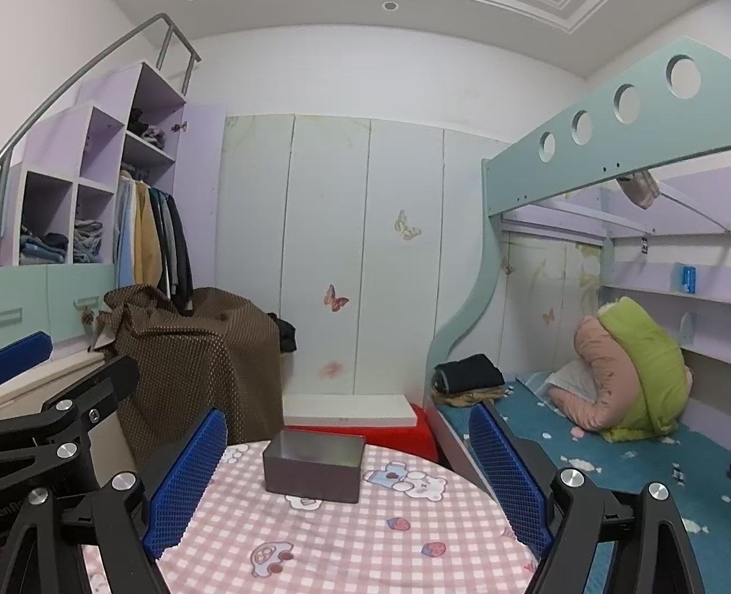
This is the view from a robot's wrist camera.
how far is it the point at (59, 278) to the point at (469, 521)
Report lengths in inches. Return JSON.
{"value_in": 47.5}
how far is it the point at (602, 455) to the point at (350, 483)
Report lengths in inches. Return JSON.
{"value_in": 44.2}
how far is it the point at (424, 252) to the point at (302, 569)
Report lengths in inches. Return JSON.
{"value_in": 62.8}
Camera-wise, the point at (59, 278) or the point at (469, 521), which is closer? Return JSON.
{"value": "point at (469, 521)"}
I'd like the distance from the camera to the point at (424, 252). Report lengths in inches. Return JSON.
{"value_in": 68.7}
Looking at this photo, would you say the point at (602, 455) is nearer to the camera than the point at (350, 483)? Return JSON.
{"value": false}
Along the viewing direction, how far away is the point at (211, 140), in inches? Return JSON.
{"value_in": 60.3}
